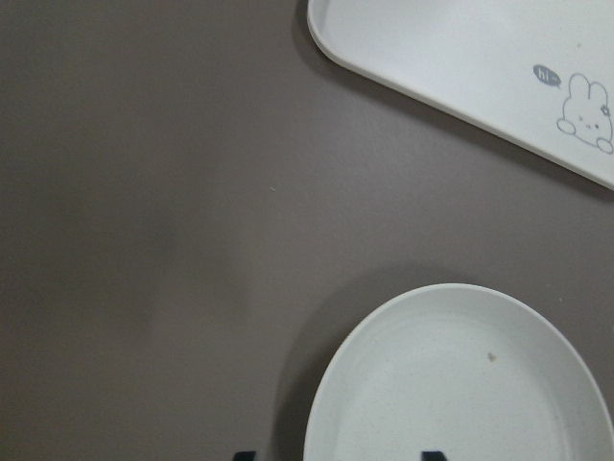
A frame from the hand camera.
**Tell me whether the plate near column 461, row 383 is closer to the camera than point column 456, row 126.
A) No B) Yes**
B

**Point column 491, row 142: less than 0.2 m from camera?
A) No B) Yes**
A

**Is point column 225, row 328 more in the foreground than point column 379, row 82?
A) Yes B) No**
A

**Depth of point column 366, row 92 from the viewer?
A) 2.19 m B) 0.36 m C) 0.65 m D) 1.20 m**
B

